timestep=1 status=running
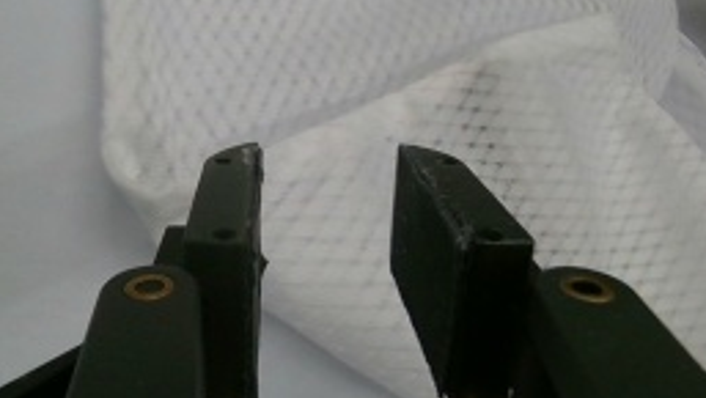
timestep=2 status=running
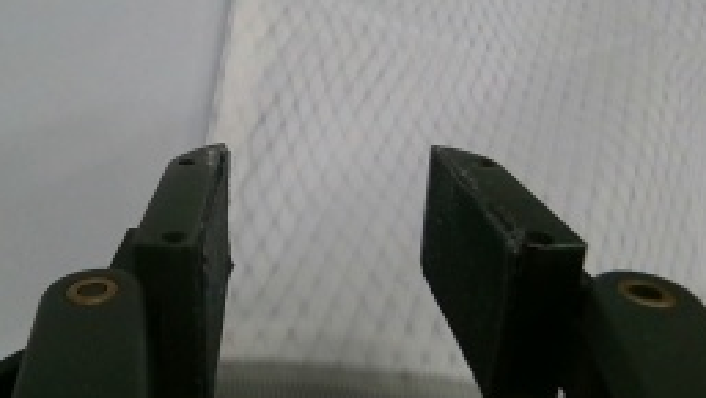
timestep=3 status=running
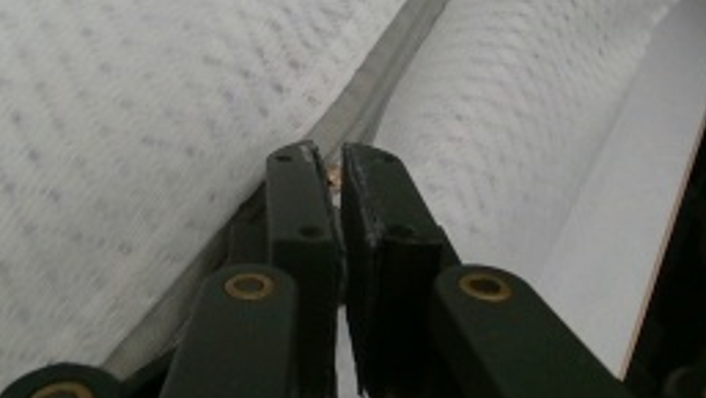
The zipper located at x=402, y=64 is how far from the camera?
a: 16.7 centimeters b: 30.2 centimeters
a: 16.7 centimeters
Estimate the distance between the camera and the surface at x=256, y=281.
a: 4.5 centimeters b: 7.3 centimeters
b: 7.3 centimeters
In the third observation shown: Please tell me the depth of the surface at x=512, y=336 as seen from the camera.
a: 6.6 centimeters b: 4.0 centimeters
a: 6.6 centimeters
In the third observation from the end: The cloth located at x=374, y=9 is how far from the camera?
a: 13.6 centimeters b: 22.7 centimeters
b: 22.7 centimeters
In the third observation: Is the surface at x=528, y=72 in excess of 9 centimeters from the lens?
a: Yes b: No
a: Yes
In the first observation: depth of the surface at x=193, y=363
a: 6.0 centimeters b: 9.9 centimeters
a: 6.0 centimeters
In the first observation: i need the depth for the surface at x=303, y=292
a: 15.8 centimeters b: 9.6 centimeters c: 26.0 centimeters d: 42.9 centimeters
a: 15.8 centimeters
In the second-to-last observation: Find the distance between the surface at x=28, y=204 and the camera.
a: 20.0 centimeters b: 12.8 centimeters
b: 12.8 centimeters
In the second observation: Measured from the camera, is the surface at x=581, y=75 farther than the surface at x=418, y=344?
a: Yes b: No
a: Yes
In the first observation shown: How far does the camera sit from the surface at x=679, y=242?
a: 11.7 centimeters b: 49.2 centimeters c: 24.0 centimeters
c: 24.0 centimeters
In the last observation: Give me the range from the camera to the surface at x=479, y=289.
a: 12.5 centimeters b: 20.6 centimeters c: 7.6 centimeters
c: 7.6 centimeters
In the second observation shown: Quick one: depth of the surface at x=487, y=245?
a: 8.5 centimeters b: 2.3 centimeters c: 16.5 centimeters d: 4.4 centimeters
a: 8.5 centimeters
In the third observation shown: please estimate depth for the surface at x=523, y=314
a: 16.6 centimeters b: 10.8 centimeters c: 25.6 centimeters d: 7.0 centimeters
d: 7.0 centimeters
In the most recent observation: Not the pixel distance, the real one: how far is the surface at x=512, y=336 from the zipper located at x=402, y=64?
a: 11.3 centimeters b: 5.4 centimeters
a: 11.3 centimeters
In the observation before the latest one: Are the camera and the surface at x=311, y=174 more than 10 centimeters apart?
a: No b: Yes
b: Yes
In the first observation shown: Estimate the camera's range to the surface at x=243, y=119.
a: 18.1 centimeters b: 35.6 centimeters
a: 18.1 centimeters
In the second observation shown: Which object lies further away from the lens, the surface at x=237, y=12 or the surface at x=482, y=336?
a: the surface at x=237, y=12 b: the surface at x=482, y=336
a: the surface at x=237, y=12
